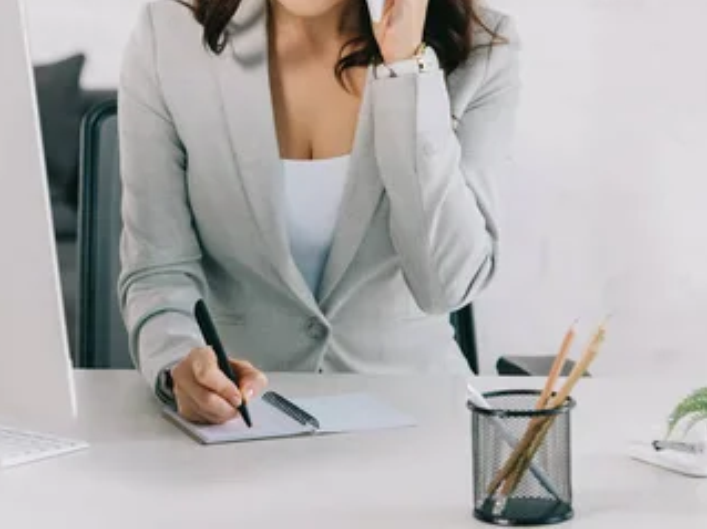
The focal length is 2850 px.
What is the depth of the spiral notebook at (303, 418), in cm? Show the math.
Edge pixels: (173, 423), (392, 404)
Actual size ≈ 21.2 cm
Apparent size = √((392 - 173)² + (423 - 404)²) = 220 px
Distance from the camera = focal length · actual size / apparent size = 2850 · 21.2 / 220 = 274.6 cm
